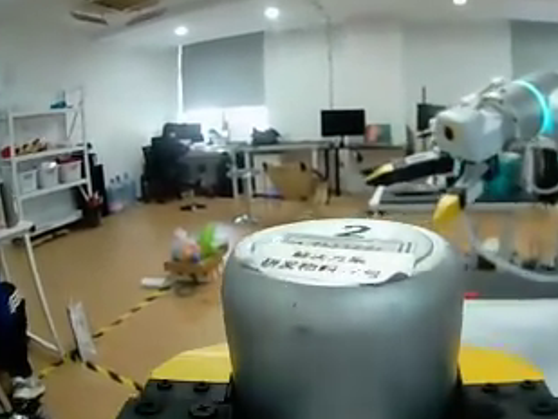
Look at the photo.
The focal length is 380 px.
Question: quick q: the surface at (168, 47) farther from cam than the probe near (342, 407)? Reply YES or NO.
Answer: YES

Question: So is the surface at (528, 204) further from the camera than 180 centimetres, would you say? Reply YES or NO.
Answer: NO

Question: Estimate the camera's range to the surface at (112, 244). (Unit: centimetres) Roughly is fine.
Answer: It's about 368 centimetres away.

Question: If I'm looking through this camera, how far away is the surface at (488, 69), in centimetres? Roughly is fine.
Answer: The depth is 414 centimetres.

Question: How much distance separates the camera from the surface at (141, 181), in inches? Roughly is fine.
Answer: The surface at (141, 181) sits about 218 inches away.

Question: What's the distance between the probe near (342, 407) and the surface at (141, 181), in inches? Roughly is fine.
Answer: approx 232 inches

